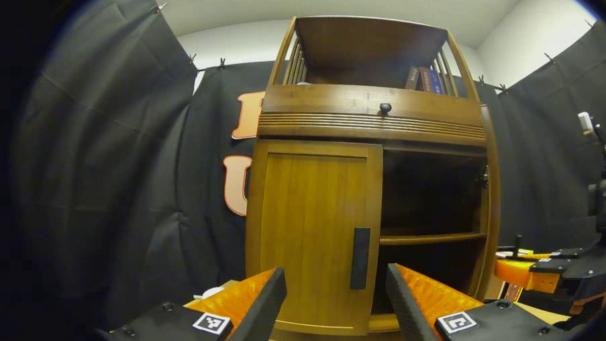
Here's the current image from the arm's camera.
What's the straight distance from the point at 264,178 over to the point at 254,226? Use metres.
About 0.116 m, straight-line.
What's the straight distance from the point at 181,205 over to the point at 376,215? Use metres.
About 0.983 m, straight-line.
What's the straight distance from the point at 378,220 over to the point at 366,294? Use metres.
About 0.186 m, straight-line.
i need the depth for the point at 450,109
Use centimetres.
About 39.7 cm from the camera.
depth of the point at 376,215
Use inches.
It's 15.6 in away.
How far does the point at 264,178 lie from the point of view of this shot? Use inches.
17.6 in.
